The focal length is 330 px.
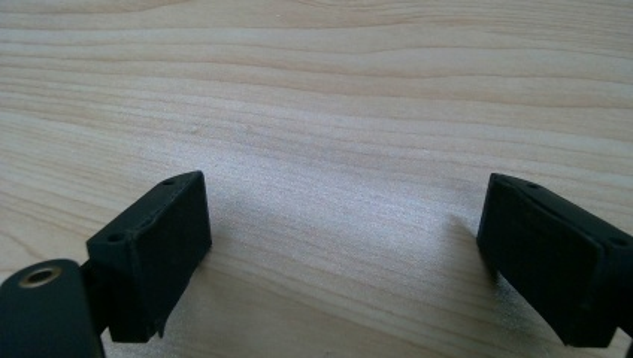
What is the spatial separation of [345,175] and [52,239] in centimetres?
9.6

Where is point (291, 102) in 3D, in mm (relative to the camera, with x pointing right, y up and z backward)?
(-9, 30, -126)

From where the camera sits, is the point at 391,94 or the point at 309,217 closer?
the point at 309,217

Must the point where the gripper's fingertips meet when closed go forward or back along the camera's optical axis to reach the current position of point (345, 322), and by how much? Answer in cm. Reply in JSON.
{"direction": "back", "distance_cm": 2.1}

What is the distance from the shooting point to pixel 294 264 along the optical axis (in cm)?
9.8

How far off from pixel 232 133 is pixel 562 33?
0.15 m

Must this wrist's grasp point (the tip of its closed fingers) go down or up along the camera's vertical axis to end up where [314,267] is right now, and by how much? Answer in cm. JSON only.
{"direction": "down", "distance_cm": 2.0}

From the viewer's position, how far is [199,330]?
90 millimetres

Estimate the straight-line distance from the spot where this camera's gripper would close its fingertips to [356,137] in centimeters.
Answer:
2.3

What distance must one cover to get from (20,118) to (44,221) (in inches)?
1.87

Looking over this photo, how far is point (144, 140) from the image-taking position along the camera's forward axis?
0.12m

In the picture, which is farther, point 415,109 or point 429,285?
point 415,109

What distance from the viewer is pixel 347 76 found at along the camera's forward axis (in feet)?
0.43

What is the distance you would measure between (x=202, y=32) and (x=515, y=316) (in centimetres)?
15.9

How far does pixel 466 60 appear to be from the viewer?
0.449 ft

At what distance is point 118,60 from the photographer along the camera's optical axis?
0.445 feet

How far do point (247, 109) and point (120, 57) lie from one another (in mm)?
63

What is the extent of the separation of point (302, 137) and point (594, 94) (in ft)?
0.39

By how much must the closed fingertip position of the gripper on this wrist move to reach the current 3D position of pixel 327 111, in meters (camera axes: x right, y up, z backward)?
(-0.004, 0.032, -0.012)

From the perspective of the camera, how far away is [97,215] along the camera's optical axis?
105 millimetres

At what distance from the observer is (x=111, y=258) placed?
0.06 metres

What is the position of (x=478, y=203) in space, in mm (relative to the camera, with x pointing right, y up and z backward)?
(54, -8, -108)

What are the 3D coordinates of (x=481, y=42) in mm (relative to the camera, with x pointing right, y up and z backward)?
(73, 60, -142)

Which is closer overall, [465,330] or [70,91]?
[465,330]

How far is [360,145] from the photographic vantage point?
117mm
